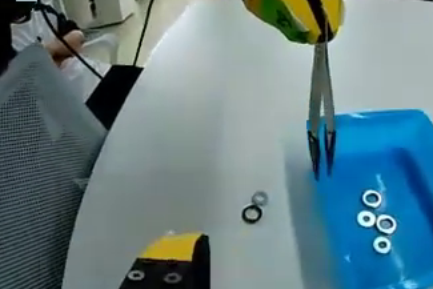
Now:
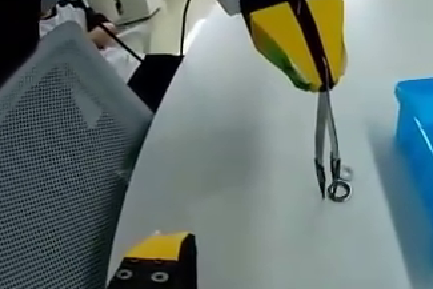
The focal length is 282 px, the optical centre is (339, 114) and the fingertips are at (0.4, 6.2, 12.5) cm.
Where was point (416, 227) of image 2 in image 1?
[317, 250]
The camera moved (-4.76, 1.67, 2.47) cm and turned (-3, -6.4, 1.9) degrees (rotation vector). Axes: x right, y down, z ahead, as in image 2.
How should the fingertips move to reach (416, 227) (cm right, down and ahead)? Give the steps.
Same point in image 1: (317, 250)
Lens distortion: too large to triangulate
Depth by eye ~ 19.1 cm
Right of the camera ~ 5.7 cm
Down from the camera ~ 8.3 cm
Offset = (right, down, depth) - fingertips = (5.7, 8.3, 19.1) - (0.4, 6.2, 12.5) = (5.3, 2.1, 6.6) cm
Between the fingers? no
